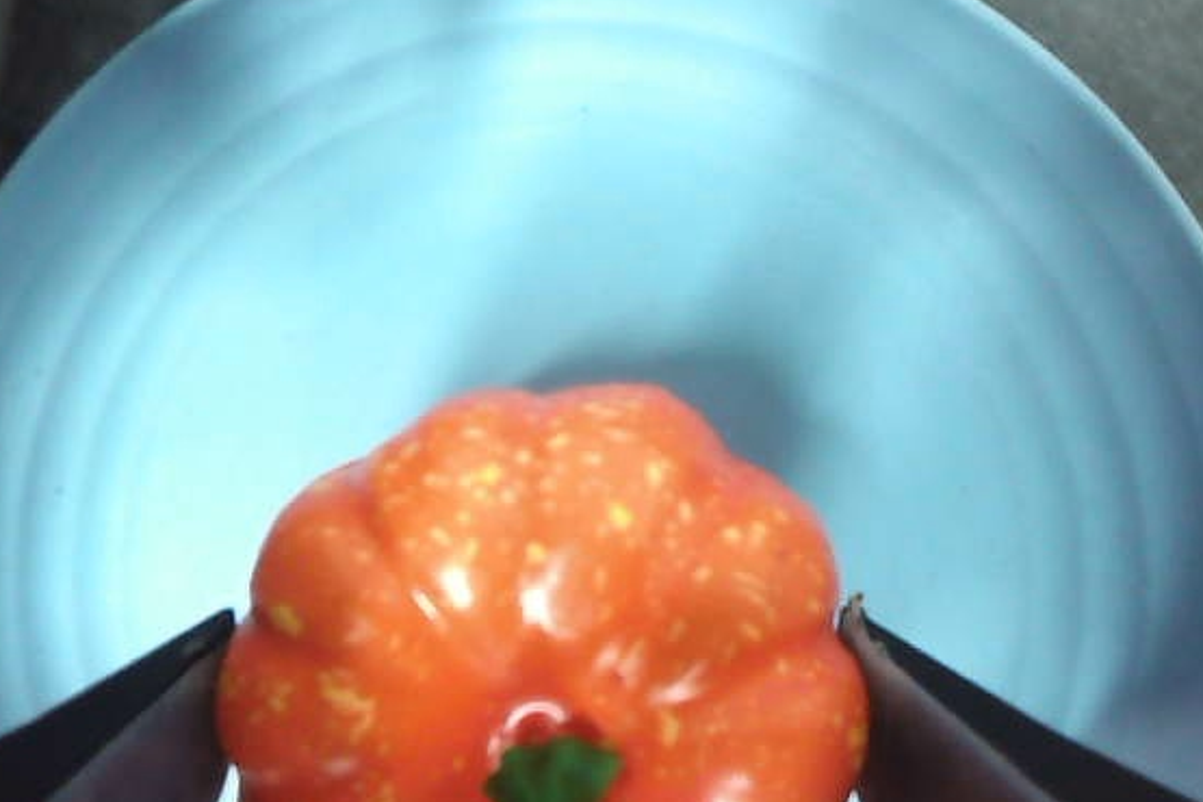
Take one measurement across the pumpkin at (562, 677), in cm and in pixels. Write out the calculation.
True size ≈ 7.2 cm
Opposite edges: (222, 677), (859, 677)
Size in the image = 859 - 222 = 637 px
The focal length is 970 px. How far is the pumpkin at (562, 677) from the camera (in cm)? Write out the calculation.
Distance = focal length × true size / size in the image = 970 × 7.2 / 637 = 11.0 cm
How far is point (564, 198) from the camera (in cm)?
16.3
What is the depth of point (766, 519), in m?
0.114
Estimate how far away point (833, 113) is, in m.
0.151
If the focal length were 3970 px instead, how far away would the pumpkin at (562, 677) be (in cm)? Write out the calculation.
Distance = focal length × true size / size in the image = 3970 × 7.2 / 637 = 44.9 cm
